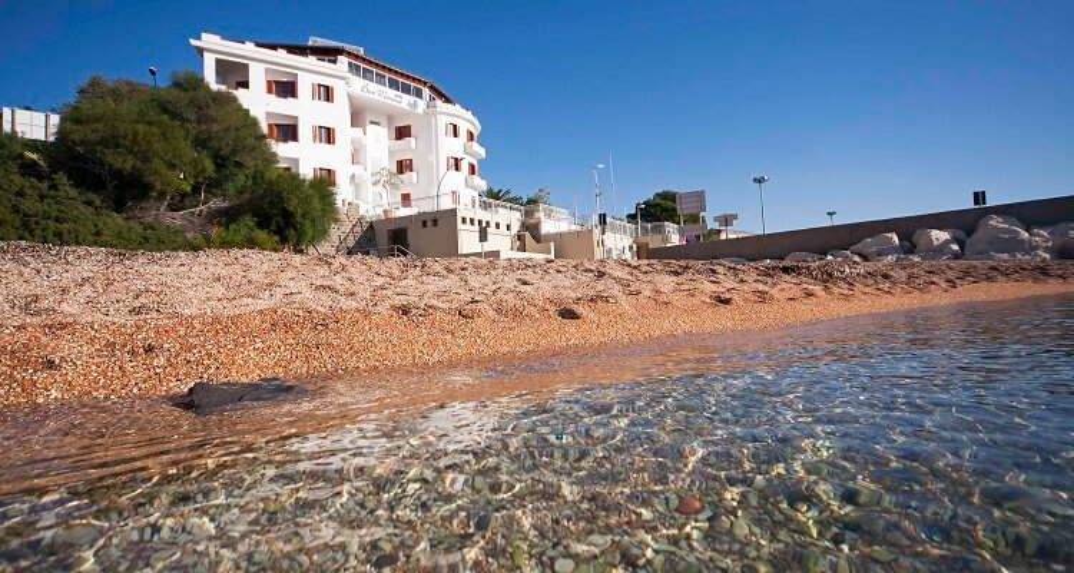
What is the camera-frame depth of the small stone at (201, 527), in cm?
295.5
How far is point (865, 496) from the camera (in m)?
2.928
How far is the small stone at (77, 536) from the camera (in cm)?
291.2
